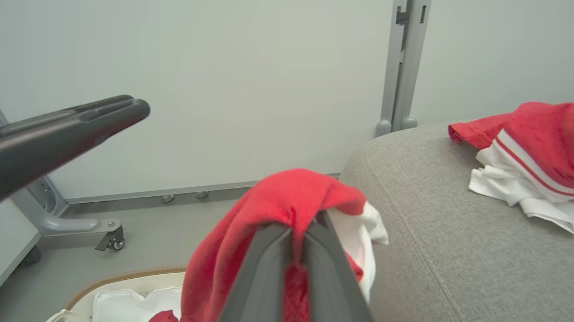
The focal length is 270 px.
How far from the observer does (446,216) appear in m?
0.279

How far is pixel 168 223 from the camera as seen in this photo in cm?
79.0

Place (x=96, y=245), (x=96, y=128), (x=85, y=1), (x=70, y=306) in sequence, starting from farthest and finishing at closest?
(x=96, y=245)
(x=85, y=1)
(x=70, y=306)
(x=96, y=128)

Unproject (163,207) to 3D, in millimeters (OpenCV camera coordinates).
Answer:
(-390, 148, 853)

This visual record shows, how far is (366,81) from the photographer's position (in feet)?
2.160

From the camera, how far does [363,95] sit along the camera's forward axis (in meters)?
0.676

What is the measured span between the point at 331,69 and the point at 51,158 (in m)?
0.598

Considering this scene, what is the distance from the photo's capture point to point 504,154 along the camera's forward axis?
264mm

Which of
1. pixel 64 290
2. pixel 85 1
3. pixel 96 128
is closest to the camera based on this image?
pixel 96 128

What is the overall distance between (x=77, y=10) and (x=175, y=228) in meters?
0.562

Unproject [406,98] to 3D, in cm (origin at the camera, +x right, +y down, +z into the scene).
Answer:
(30.1, -15.8, 68.6)

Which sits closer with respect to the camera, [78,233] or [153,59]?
[153,59]

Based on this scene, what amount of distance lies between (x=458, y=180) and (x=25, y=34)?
843 millimetres

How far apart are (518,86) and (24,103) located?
48.25 inches

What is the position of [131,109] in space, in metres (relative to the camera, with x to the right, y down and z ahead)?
(-0.084, -0.028, 0.146)

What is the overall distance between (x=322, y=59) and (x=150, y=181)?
1.902ft

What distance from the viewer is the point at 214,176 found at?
78.0 centimetres

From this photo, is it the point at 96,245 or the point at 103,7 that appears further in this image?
the point at 96,245

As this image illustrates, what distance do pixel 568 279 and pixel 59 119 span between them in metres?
0.355

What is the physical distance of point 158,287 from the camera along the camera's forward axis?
48.6 cm

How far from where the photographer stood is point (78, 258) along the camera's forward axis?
70.4 cm

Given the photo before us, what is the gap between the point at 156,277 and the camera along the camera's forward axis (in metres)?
0.481

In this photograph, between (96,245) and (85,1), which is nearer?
(85,1)
